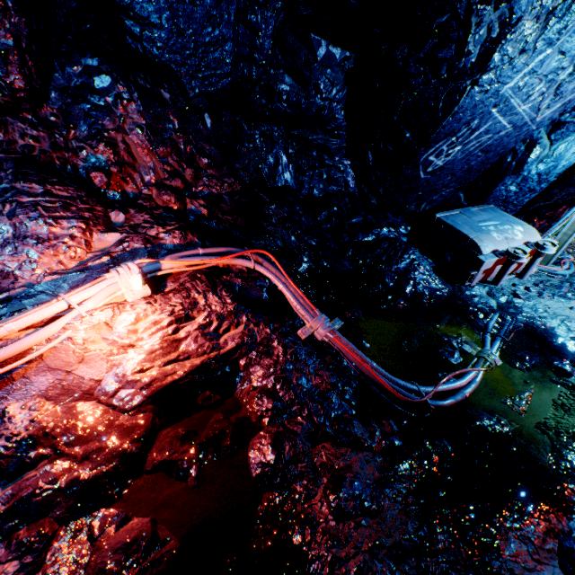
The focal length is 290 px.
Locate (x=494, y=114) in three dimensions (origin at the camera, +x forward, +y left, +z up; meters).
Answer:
(3.83, -2.76, 2.30)

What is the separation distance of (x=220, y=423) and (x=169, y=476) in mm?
452

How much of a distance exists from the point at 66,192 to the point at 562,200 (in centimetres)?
851

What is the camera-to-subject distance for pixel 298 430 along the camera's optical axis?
2223mm

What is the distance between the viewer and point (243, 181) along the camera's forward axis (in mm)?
3801

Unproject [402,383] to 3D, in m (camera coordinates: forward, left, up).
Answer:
(2.66, -1.06, -0.89)

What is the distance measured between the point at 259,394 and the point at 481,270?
12.4ft

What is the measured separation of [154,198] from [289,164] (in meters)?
1.94

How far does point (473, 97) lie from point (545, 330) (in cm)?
307

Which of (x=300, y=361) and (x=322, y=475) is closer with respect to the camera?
(x=322, y=475)

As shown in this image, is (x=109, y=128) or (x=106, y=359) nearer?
(x=106, y=359)

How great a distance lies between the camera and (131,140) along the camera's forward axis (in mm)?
3166

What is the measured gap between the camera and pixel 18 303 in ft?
7.69

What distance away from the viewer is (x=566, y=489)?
2111 millimetres

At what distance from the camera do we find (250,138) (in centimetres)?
365

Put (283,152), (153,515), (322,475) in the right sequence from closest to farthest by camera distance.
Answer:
(153,515) < (322,475) < (283,152)

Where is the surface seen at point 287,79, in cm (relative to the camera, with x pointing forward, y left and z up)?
(352, -1, 254)

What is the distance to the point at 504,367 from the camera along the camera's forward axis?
3172 mm

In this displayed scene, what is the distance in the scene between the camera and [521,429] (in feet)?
8.29

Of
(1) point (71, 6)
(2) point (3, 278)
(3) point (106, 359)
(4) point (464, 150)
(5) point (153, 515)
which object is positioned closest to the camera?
(5) point (153, 515)

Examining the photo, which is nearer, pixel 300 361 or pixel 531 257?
pixel 300 361

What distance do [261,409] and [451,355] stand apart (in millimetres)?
2247

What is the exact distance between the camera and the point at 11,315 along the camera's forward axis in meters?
2.21
